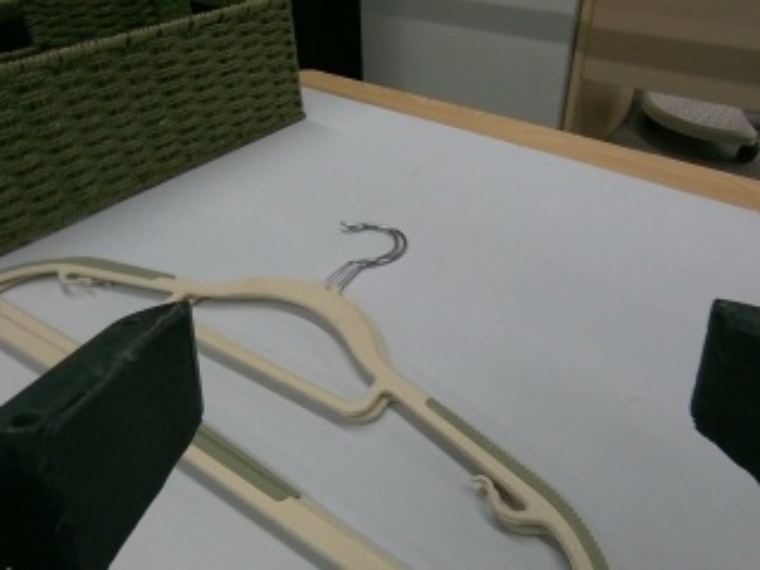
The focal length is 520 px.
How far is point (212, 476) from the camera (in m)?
0.234
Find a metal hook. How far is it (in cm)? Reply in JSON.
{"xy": [352, 267], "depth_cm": 35.0}
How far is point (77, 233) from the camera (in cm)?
39.7
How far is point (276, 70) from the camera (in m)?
0.498
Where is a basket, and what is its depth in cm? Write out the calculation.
Pixel: (36, 136)
Opposite edges: (47, 50), (115, 201)
Size in pixels = sqrt((115 - 47)^2 + (201 - 50)^2) = 166 px
Actual size ≈ 11.7 cm
Distance = focal length * actual size / size in pixels = 520 * 11.7 / 166 = 36.7 cm
